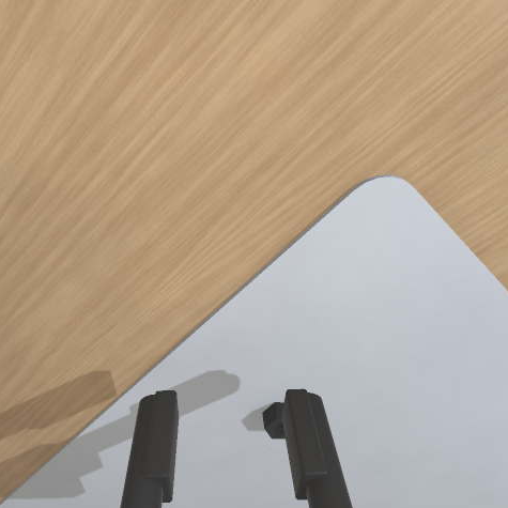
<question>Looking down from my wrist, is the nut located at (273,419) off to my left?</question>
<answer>no</answer>
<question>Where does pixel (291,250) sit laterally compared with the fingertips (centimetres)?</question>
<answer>2 to the right</answer>
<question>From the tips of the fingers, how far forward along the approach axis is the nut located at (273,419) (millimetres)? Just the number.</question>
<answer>14</answer>
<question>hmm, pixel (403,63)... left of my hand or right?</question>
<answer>right</answer>
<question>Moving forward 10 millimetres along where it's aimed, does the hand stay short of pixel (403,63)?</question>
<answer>yes</answer>
